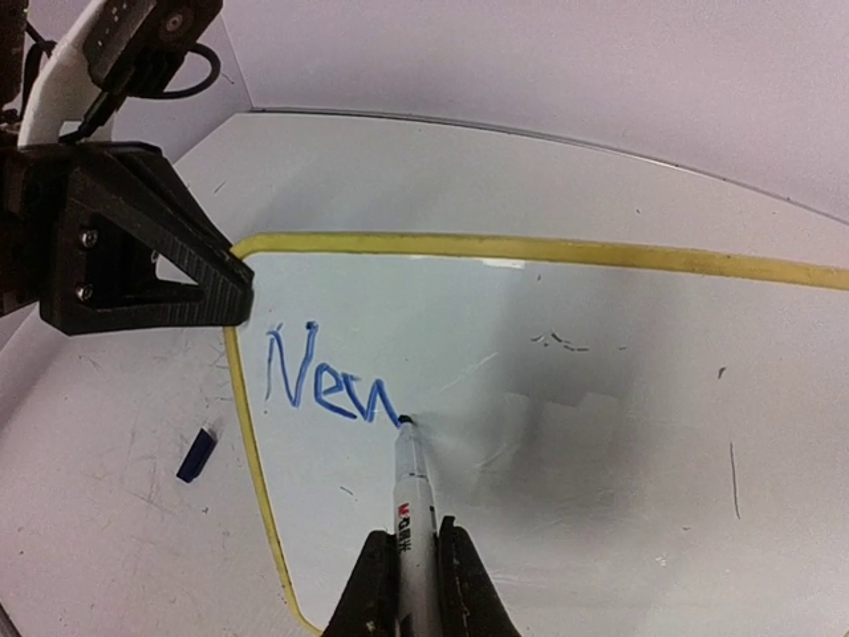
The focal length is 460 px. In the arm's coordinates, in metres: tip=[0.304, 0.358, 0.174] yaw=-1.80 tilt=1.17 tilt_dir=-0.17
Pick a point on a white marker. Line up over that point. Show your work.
White marker: at (414, 496)
Spot straight below the gripper: (463, 608)
Offset right in the picture ≈ -0.002 m
Offset up in the picture ≈ 0.014 m
Picture right, in the arm's axes = (cos(yaw), sin(yaw)) = (cos(-1.80), sin(-1.80)) = (-0.227, -0.974)
Picture up, in the arm's axes = (-sin(yaw), cos(yaw)) = (0.974, -0.227)
Move = offset right * picture right + offset up * picture up = -0.002 * (-0.227, -0.974) + 0.014 * (0.974, -0.227) = (0.014, -0.001) m
Goal = tip + move = (0.304, 0.358) + (0.014, -0.001) = (0.318, 0.357) m
Distance to move = sqrt(0.014^2 + (-0.001)^2) = 0.014 m
Already lined up (within 0.02 m)? 0.014 < 0.02, so yes
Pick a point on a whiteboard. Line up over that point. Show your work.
Whiteboard: at (632, 425)
Spot straight below the gripper: (463, 608)
Offset right in the picture ≈ 0.061 m
Offset up in the picture ≈ 0.035 m
Picture right, in the arm's axes = (cos(yaw), sin(yaw)) = (cos(-1.80), sin(-1.80)) = (-0.227, -0.974)
Picture up, in the arm's axes = (-sin(yaw), cos(yaw)) = (0.974, -0.227)
Move = offset right * picture right + offset up * picture up = 0.061 * (-0.227, -0.974) + 0.035 * (0.974, -0.227) = (0.020, -0.067) m
Goal = tip + move = (0.304, 0.358) + (0.020, -0.067) = (0.324, 0.291) m
Distance to move = sqrt(0.020^2 + (-0.067)^2) = 0.070 m
Already lined up (within 0.02 m)? 0.070 >= 0.02, so no
